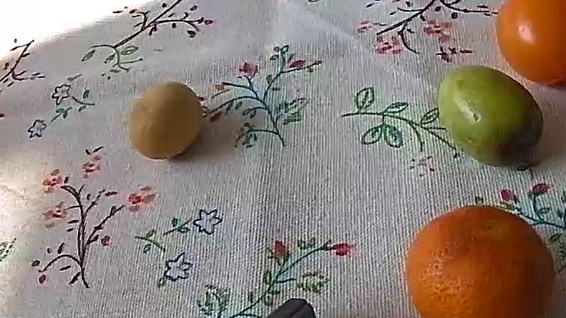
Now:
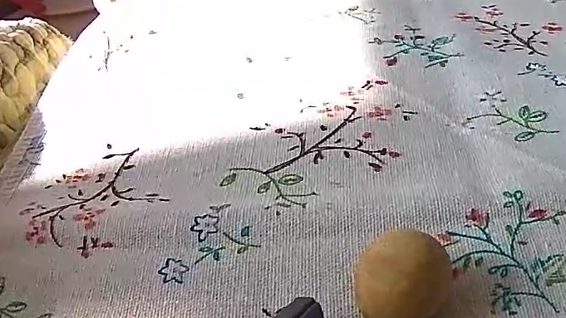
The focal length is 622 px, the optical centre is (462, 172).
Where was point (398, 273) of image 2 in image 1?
[148, 114]
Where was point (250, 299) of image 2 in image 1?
[80, 143]
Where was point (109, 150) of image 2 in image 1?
[15, 44]
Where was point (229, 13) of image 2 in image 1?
out of view
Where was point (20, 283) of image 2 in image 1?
out of view
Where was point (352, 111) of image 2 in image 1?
out of view
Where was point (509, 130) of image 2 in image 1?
out of view
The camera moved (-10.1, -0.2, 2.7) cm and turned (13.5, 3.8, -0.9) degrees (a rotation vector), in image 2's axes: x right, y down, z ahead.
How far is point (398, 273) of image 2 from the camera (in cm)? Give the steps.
Same point in image 1: (148, 114)
Lens distortion: too large to triangulate
Depth ~ 15.5 cm
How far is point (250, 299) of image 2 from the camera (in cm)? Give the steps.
Same point in image 1: (80, 143)
Lens distortion: too large to triangulate
Depth ~ 16.6 cm
